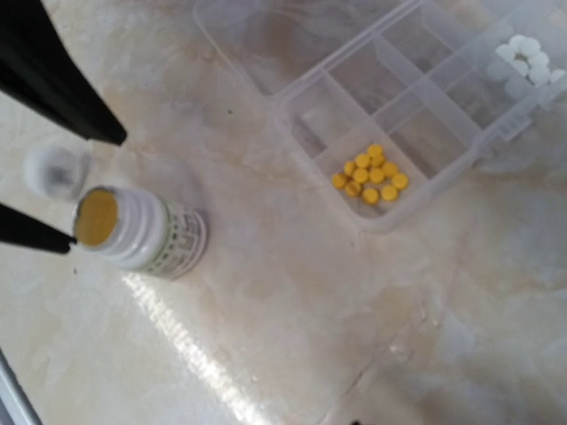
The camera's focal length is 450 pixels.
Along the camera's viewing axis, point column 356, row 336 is fifteen centimetres out.
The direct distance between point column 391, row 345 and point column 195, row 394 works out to seven centimetres.
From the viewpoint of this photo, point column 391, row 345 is fifteen centimetres away.
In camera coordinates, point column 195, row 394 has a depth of sixteen centimetres.
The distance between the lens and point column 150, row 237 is fifteen centimetres.
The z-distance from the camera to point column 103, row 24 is twenty-four centimetres.
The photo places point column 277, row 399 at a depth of fifteen centimetres.
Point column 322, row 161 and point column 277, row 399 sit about nine centimetres from each other.
